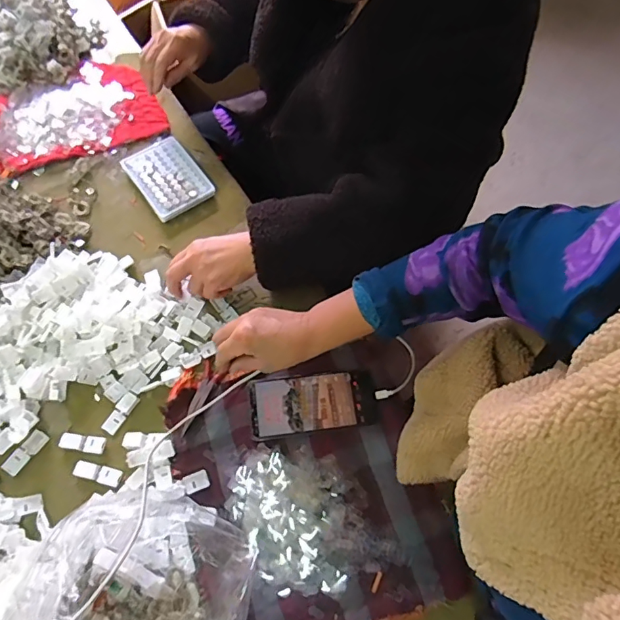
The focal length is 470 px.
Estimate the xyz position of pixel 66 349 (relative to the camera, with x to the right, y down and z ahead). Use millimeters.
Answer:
(-312, 51, 604)

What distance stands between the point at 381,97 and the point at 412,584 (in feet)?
1.984

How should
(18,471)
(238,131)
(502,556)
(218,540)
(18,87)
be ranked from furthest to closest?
(238,131), (18,87), (18,471), (218,540), (502,556)

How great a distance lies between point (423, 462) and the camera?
20.04 inches

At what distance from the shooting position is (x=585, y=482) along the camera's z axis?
9.08 inches

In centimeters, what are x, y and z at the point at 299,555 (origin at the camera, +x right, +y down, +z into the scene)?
(-1.2, 27.6, 52.9)

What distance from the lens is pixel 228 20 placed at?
75.1cm

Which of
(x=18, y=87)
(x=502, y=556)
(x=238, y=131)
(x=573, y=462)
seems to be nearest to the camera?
(x=573, y=462)

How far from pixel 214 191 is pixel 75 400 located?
0.360m

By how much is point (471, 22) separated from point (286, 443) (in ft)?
1.901

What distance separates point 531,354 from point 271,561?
1.161 ft

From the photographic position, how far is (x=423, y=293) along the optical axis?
446mm

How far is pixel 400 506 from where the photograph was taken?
22.02 inches

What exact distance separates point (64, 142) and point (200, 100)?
497mm

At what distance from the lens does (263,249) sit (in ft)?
1.925

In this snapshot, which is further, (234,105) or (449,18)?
(234,105)

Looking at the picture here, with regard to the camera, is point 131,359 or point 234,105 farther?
point 234,105

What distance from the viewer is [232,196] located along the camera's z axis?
0.740 meters

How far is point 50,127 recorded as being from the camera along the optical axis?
75.9 cm

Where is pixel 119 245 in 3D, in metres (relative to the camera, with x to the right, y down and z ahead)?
(-0.281, -0.094, 0.692)

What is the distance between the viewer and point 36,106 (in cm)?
77.1

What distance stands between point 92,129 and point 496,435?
775 mm

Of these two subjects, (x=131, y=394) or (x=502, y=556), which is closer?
(x=502, y=556)
